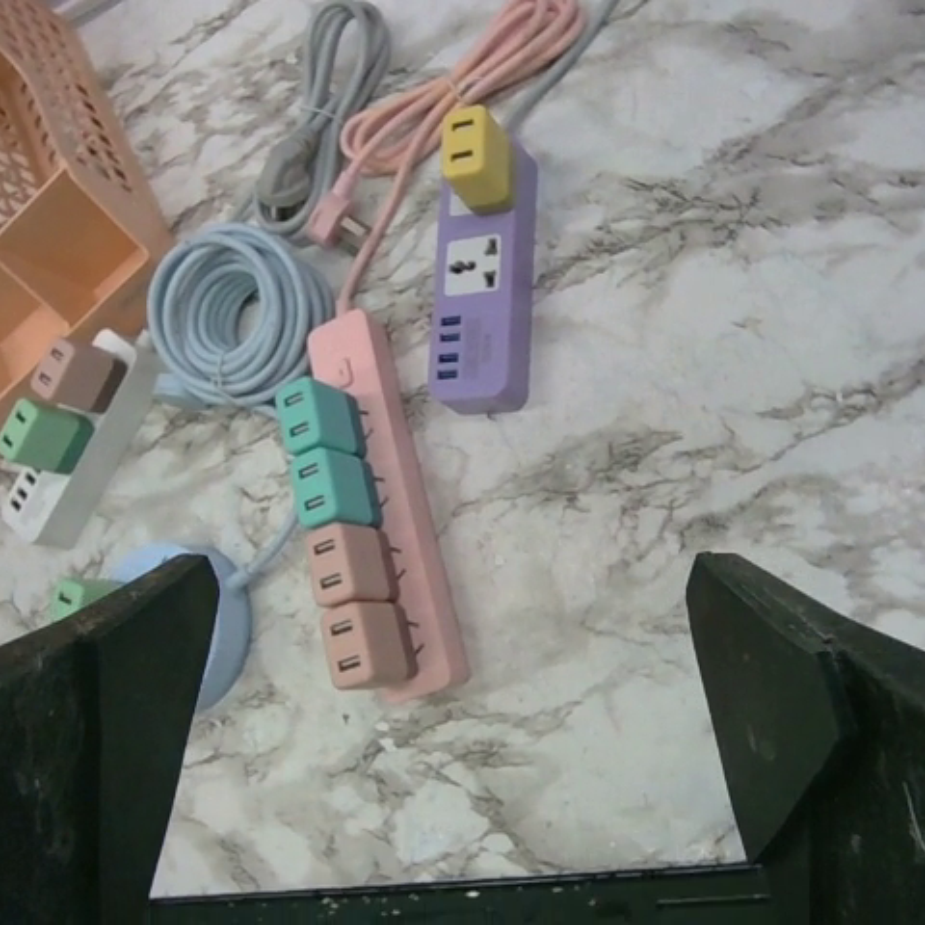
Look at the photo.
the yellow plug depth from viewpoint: 43.0 cm
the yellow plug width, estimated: 3.9 cm
